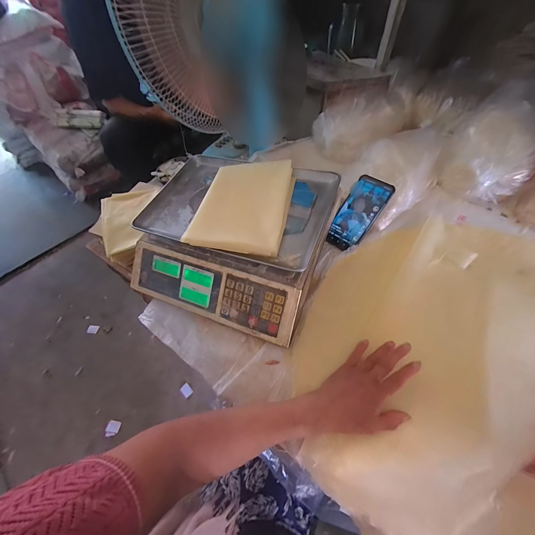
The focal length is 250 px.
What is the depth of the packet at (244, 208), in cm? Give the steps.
Edges: (180, 237), (281, 237)
Physical size across the line of sight: about 17.9 cm
Apparent size = 281 - 180 = 101 px
Depth = focal length * physical size / apparent size = 250 * 17.9 / 101 = 44.3 cm
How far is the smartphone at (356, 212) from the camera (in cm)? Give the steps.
Edges: (379, 180), (336, 247)
Physical size across the line of sight: about 16.4 cm
Apparent size = sqrt((379 - 336)^2 + (247 - 180)^2) = 80 px
Depth = focal length * physical size / apparent size = 250 * 16.4 / 80 = 51.2 cm
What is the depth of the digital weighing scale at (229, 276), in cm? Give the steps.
Edges: (132, 222), (311, 279)
Physical size across the line of sight: about 35.9 cm
Apparent size = sqrt((311 - 132)^2 + (279 - 222)^2) = 188 px
Depth = focal length * physical size / apparent size = 250 * 35.9 / 188 = 47.7 cm
